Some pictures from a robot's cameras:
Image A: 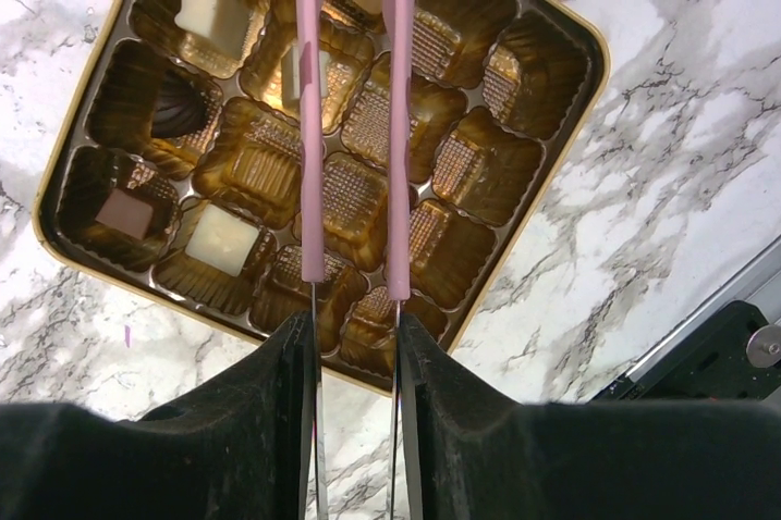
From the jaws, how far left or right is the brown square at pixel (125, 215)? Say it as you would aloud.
left by ten centimetres

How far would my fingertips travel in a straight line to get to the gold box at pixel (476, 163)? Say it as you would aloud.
fourteen centimetres

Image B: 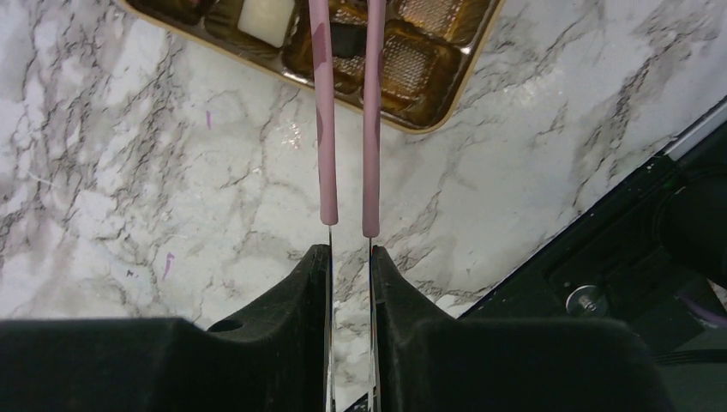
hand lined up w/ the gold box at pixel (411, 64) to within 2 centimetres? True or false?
false

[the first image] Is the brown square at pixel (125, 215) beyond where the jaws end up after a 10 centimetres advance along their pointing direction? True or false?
false

